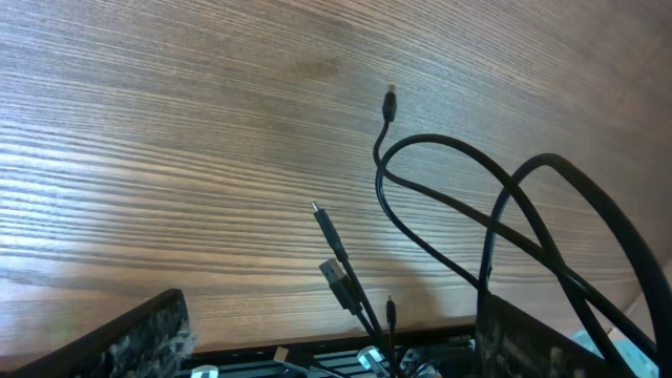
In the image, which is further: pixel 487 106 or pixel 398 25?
pixel 487 106

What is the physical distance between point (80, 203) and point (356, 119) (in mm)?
222

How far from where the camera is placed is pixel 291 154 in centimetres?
28.8

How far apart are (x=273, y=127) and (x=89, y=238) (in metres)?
0.17

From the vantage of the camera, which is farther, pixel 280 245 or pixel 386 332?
pixel 386 332

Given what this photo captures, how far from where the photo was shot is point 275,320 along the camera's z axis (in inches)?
14.97

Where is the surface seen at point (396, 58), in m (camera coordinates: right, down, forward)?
(0.049, -0.109, 0.279)

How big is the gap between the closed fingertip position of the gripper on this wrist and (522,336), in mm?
47

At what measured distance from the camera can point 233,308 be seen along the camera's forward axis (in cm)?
35.0

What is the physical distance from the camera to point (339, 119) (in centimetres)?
28.8

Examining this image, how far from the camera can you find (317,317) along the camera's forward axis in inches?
15.83

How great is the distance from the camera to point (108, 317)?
30.4cm

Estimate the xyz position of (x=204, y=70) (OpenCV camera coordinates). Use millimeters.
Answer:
(-92, -83, 235)

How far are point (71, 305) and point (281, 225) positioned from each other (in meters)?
0.19

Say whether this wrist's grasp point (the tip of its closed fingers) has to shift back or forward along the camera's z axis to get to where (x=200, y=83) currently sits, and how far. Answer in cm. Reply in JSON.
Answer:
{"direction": "forward", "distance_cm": 14.2}

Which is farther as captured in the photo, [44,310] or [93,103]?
[44,310]

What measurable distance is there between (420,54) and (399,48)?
2.1cm

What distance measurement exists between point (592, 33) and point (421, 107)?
0.652 feet

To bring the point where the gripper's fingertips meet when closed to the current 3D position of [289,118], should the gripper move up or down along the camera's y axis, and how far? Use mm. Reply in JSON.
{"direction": "up", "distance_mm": 91}

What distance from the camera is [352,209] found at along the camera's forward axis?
0.34m

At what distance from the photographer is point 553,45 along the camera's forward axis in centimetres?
32.8

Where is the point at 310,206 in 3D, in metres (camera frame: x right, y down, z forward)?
(-0.025, 0.015, 0.321)

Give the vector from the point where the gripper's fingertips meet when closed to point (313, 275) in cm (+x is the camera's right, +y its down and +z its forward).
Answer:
(-2.4, 5.8, 27.1)

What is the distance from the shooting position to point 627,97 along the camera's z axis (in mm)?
401

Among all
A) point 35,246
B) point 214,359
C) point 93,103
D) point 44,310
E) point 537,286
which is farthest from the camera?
point 537,286

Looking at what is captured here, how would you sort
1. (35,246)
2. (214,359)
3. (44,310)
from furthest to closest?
(214,359) > (44,310) > (35,246)

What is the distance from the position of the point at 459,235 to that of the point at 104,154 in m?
0.37
